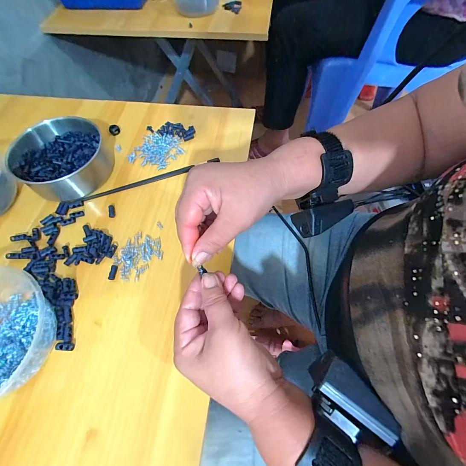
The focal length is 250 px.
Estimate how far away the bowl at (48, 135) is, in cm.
38.9
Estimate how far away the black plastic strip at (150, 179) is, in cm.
39.0
